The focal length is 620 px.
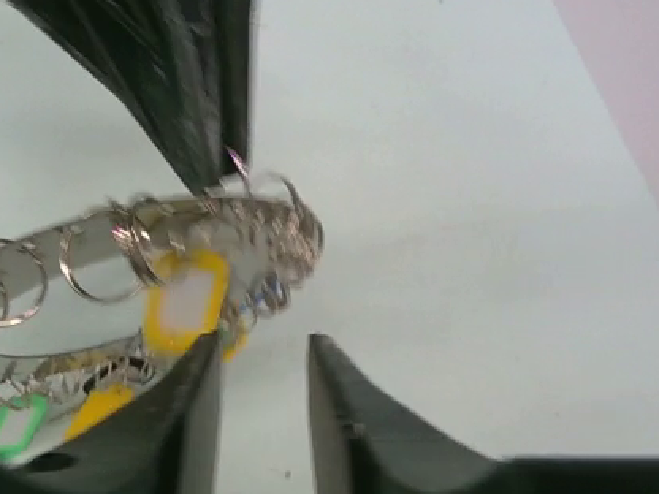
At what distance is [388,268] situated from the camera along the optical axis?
449 mm

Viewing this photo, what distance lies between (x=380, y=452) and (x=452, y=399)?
0.361 meters

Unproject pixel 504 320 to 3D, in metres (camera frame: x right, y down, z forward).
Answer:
(0.130, 0.056, 0.478)

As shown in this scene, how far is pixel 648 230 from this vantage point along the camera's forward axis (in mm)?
612

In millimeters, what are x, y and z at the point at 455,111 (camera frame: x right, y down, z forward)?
(109, -118, 562)

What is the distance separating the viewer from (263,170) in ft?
1.434

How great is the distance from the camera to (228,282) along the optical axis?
0.616 ft

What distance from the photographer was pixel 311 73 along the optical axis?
501 mm

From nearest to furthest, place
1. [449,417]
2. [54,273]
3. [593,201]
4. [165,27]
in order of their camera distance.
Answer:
[165,27] < [54,273] < [449,417] < [593,201]

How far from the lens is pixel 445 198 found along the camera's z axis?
50.6 cm

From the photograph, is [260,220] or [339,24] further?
[339,24]

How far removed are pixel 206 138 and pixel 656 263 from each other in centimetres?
55.8

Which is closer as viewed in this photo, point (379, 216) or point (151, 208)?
point (151, 208)

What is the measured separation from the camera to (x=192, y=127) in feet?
0.458

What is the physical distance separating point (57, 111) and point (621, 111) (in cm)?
54.5

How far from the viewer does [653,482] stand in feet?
0.114

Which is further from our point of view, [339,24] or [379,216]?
[339,24]

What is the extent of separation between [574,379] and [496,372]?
0.074 m

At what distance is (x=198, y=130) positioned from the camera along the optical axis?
14.0cm

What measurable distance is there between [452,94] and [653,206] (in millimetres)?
235

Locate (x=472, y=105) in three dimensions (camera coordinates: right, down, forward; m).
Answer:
(0.127, -0.126, 0.576)

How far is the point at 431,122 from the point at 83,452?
1.627ft

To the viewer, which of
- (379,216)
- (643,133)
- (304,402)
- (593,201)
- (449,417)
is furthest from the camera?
(643,133)
